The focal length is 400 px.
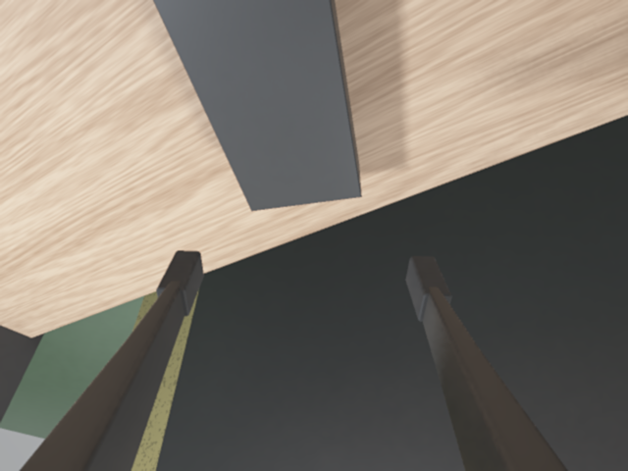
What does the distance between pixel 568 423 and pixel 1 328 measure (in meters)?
0.64

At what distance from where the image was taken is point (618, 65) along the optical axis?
8.94 inches

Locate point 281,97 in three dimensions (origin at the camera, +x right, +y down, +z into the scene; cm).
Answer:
(-1.7, -7.1, 20.7)

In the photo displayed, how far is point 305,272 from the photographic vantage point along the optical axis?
70.2 cm

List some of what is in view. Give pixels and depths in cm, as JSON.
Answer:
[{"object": "box", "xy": [272, 94], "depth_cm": 20.6}]

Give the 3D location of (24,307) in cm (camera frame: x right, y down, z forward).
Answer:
(-33.0, 8.2, 45.6)

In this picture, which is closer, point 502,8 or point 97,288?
point 502,8

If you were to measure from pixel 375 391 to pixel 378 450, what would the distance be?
0.225 ft

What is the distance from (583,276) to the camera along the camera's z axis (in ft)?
1.51

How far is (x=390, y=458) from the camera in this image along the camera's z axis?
45.8 cm

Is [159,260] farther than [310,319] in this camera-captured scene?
No

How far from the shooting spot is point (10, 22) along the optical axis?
21.6 cm

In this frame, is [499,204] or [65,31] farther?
[499,204]

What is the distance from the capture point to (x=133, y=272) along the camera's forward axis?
1.302 feet

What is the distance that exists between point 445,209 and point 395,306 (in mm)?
174

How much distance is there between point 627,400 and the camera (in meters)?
0.38

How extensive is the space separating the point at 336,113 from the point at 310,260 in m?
0.51

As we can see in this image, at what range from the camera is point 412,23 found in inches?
8.35
